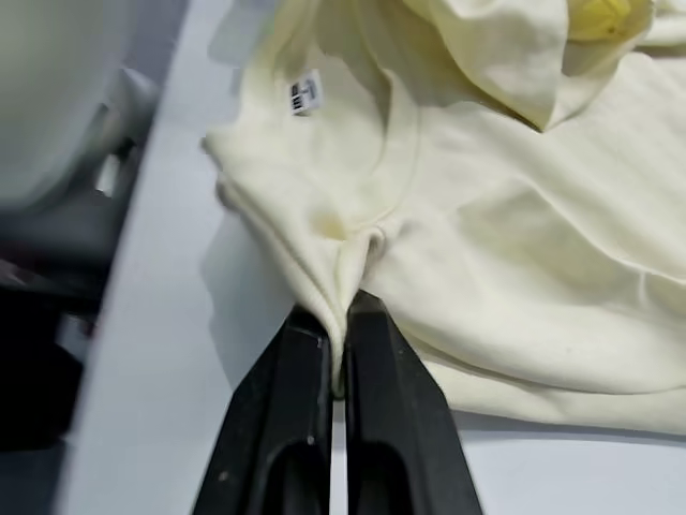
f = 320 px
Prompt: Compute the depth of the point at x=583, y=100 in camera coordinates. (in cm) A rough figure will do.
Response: 16 centimeters

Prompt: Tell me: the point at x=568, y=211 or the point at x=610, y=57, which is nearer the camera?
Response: The point at x=568, y=211

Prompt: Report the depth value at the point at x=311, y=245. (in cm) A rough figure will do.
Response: 9 centimeters

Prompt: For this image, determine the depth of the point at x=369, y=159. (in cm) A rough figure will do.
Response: 14 centimeters

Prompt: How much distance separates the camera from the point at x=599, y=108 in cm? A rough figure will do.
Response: 16 centimeters

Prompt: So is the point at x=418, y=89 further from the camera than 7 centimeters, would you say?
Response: Yes

